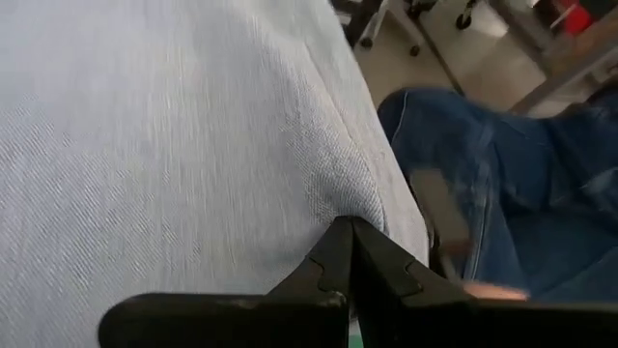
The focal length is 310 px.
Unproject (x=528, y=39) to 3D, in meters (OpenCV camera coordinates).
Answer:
(1.275, -0.810, 1.816)

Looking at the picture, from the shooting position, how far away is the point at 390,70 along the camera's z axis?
1878 millimetres

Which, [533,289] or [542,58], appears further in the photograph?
[542,58]

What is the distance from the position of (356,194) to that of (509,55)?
317.5 cm

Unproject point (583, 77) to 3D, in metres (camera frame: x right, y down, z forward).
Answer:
(1.304, -0.476, 1.482)

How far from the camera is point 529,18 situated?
1.977 meters

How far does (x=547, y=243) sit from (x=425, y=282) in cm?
52.6

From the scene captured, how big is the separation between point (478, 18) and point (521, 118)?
2.552 metres

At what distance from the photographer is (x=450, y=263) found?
156 millimetres

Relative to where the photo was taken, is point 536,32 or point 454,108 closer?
point 454,108

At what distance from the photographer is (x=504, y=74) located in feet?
7.859

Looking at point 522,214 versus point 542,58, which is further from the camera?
point 542,58

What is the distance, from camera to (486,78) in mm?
2284

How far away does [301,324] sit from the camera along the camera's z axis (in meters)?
0.035

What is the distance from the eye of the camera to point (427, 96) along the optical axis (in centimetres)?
41.8

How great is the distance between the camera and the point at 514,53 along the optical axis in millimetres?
2656

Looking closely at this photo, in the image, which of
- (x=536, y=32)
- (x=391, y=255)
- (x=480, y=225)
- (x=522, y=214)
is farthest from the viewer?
(x=536, y=32)

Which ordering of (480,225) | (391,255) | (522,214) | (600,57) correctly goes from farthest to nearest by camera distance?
(600,57), (522,214), (480,225), (391,255)

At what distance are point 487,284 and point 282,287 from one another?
1.252ft

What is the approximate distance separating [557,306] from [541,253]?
20.81 inches

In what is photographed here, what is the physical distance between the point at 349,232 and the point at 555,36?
2602 mm

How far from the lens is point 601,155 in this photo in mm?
489

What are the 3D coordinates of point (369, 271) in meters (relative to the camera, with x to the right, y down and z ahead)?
(0.014, 0.023, 0.076)
